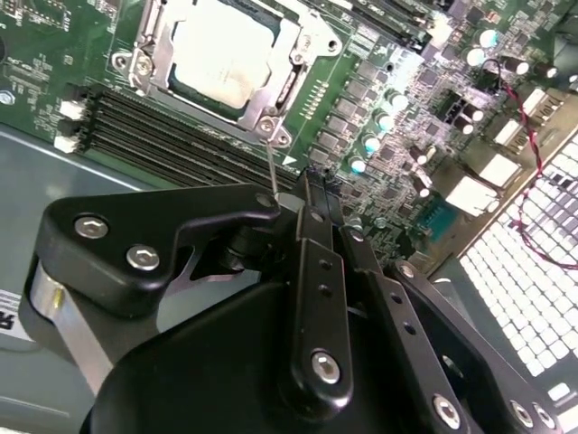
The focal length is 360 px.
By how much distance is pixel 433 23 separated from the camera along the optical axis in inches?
6.38

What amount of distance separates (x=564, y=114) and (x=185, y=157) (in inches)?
7.88

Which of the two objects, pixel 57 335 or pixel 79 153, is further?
pixel 79 153

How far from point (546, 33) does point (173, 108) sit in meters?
0.195

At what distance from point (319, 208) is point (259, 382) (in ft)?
0.254

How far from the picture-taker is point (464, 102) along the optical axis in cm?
18.6

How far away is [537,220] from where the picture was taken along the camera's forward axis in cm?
16.7

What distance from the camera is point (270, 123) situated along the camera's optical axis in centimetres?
19.7

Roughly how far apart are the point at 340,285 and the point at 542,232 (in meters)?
0.129

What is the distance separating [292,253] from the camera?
100 millimetres

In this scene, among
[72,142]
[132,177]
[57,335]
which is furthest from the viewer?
[132,177]

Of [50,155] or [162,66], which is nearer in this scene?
[162,66]

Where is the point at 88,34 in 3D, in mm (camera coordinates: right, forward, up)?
(-100, 178, 91)

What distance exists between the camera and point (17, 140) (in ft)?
0.655

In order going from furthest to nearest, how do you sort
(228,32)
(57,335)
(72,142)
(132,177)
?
(132,177), (72,142), (228,32), (57,335)

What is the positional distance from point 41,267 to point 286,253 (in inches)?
2.37

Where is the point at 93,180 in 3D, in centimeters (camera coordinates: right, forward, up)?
(-11.1, 20.4, 2.0)

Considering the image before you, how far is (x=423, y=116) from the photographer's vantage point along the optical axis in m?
0.199

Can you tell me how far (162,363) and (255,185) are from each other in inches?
2.73

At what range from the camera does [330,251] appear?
100 mm

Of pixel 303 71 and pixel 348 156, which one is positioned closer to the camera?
pixel 303 71

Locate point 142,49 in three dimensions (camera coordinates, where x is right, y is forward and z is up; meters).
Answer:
(-0.073, 0.177, 0.083)

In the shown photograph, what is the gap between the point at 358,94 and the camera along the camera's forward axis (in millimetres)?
186
